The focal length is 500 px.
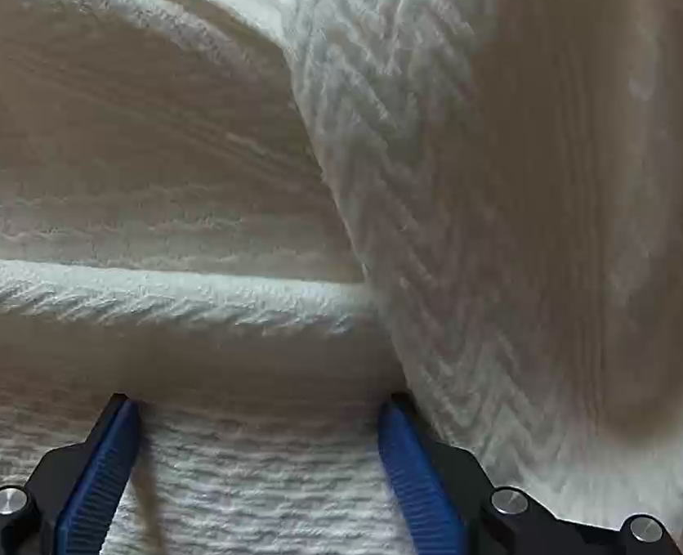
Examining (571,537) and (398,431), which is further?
(398,431)

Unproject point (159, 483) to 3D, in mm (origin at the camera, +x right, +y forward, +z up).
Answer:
(-38, 98, -45)

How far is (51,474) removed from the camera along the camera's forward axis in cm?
7.1

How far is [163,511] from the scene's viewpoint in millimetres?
97

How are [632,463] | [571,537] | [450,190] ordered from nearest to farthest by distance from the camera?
[571,537], [450,190], [632,463]

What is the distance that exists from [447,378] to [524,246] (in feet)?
0.101

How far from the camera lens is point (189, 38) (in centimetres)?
9.4

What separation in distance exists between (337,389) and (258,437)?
0.020 metres

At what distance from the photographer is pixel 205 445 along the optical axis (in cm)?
10.0

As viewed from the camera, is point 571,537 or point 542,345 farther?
point 542,345

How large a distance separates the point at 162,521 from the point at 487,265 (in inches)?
3.45

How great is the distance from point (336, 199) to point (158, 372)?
0.165ft

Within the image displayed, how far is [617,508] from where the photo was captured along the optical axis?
107mm

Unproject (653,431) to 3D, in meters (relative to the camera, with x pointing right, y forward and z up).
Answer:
(0.086, 0.112, -0.040)

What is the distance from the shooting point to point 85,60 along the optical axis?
9.6 centimetres

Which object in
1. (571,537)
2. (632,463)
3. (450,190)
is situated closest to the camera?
(571,537)

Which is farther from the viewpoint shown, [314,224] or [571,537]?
[314,224]

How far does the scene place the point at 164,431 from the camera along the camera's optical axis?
0.326 ft

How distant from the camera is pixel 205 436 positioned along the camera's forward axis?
0.101 metres

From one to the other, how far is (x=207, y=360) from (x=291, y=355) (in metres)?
0.017

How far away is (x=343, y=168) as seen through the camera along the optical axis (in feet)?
0.304

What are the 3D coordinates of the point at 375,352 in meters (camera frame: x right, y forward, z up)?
(0.007, 0.103, -0.015)
